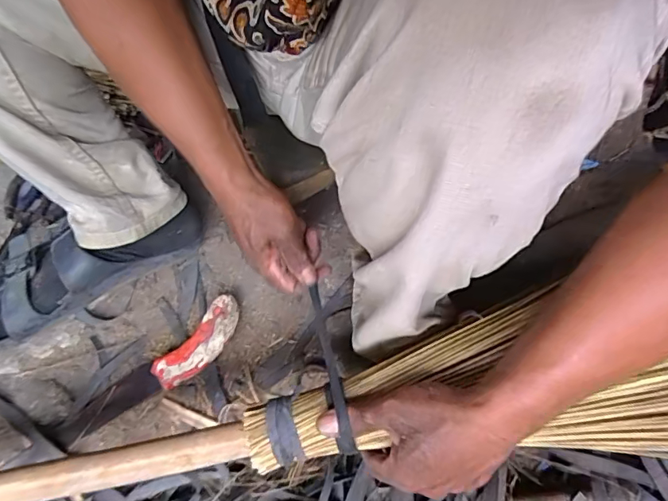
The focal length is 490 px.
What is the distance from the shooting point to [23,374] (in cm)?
58.7

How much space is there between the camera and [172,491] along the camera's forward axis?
560 millimetres

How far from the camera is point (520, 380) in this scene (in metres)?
0.334

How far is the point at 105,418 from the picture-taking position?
21.78 inches

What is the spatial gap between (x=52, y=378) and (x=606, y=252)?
23.59 inches

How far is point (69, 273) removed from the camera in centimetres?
56.0

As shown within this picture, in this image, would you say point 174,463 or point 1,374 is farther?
point 1,374

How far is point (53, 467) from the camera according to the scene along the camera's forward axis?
1.404 feet

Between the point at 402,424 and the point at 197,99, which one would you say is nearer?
the point at 402,424

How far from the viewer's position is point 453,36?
0.566ft

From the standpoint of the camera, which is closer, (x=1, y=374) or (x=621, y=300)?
(x=621, y=300)

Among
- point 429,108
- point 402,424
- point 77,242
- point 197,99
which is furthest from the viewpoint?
point 77,242

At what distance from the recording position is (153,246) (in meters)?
0.595

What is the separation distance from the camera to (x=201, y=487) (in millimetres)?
556

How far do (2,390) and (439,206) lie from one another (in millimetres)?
586

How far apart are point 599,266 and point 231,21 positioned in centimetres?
30.7

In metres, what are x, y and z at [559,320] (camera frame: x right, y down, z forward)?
(0.151, 0.047, 0.329)

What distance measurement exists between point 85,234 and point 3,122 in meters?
0.140

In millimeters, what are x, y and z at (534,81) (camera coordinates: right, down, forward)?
(70, -59, 169)

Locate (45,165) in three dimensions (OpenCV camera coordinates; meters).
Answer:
(-0.301, -0.090, 0.499)

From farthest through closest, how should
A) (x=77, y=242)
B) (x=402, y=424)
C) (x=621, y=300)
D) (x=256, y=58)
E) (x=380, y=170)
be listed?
(x=77, y=242) → (x=256, y=58) → (x=402, y=424) → (x=621, y=300) → (x=380, y=170)

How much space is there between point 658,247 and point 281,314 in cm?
42.3

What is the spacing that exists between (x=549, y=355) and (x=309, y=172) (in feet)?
1.012
